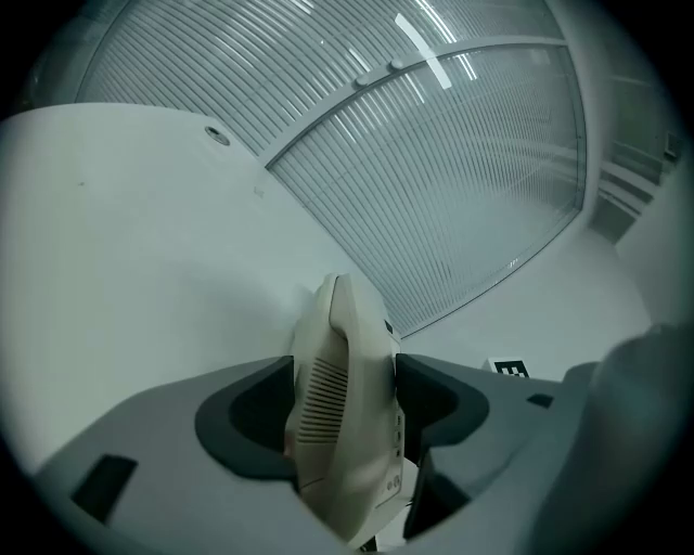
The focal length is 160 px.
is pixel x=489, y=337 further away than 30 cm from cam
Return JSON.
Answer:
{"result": true}
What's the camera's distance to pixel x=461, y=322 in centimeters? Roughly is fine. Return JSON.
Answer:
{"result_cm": 83}
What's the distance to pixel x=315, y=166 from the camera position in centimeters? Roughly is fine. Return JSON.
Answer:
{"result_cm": 40}
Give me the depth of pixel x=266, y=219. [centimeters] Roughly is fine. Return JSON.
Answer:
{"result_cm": 26}
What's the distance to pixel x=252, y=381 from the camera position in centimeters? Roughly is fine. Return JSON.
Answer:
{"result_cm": 5}
